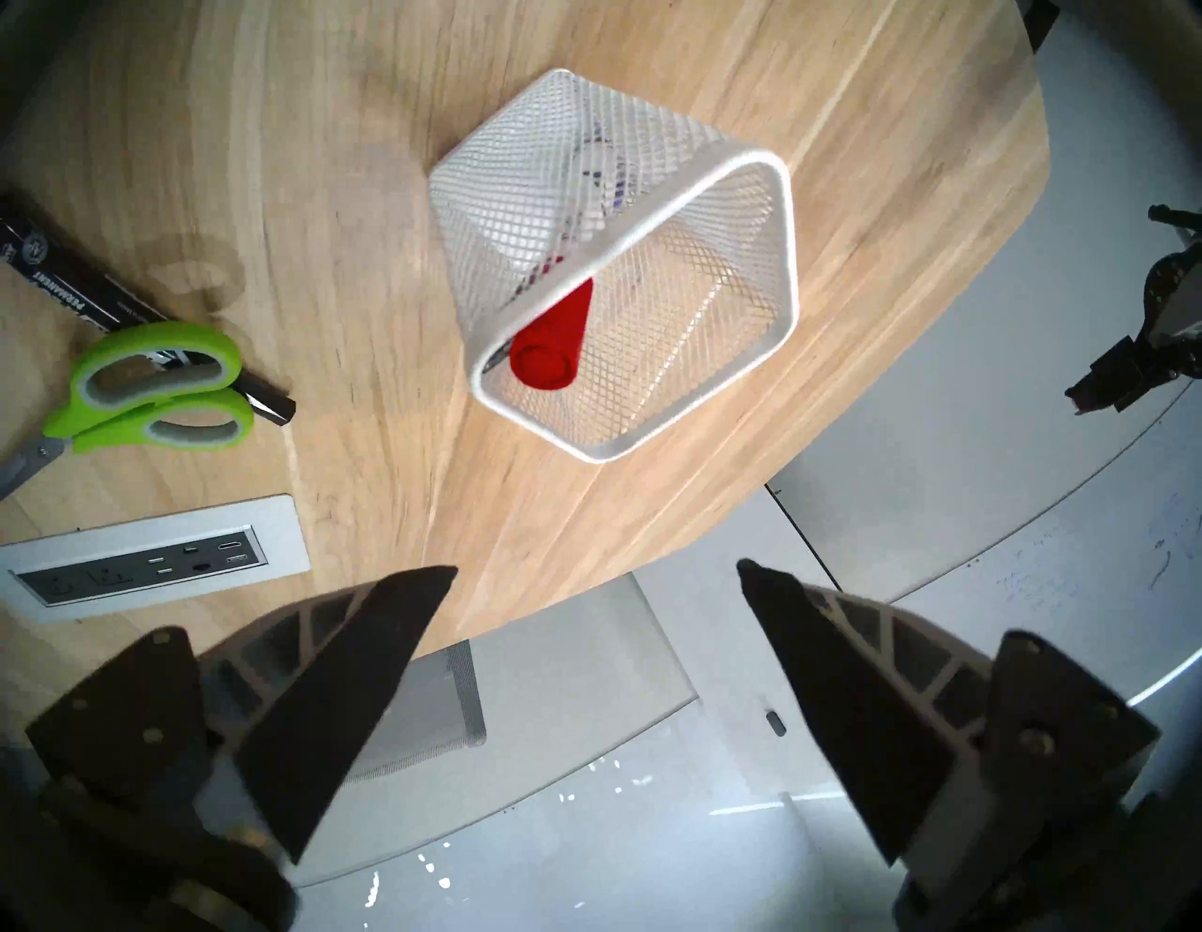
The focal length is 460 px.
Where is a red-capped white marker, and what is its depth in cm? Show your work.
Location: (550, 345)
Opposite edges: (542, 313), (579, 362)
Apparent span = √((579 - 542)² + (362 - 313)²) = 61 px
Physical span ≈ 1.5 cm
Distance from the camera = focal length × physical span / apparent span = 460 × 1.5 / 61 = 11.3 cm
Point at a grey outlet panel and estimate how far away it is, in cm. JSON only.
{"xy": [150, 563], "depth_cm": 25.6}
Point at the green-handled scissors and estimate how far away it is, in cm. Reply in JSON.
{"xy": [157, 391], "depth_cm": 15.1}
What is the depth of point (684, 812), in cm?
221.6
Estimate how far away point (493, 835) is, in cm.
184.1
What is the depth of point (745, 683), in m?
2.308
